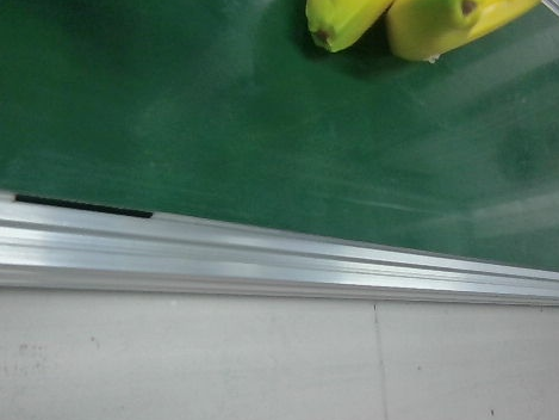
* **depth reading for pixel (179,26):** 0.23 m
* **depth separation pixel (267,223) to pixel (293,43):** 0.04 m
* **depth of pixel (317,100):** 0.28 m
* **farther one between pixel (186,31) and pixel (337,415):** pixel (337,415)
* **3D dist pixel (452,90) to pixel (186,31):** 0.22 m
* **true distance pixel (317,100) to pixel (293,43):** 0.03 m
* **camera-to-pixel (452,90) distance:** 0.38 m
